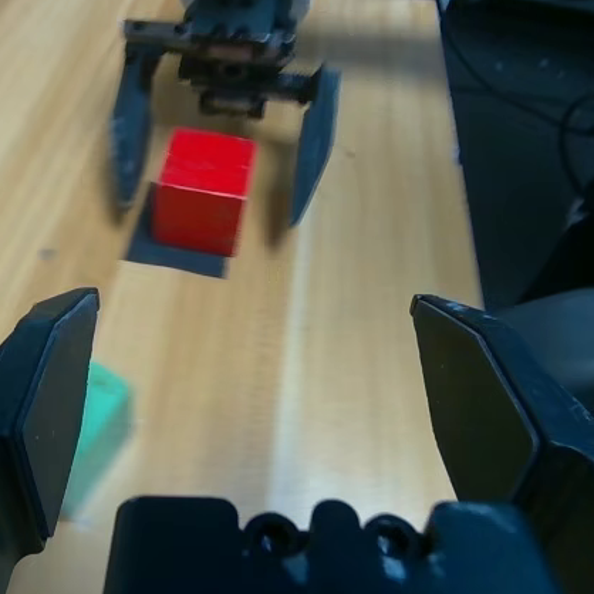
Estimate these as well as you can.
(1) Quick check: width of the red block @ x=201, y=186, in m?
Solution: 0.038m
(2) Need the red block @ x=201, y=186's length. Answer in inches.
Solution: 2.1in
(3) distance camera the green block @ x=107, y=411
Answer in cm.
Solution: 17.7cm
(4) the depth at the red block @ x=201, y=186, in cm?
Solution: 24.3cm
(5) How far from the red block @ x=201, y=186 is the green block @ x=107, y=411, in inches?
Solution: 4.3in
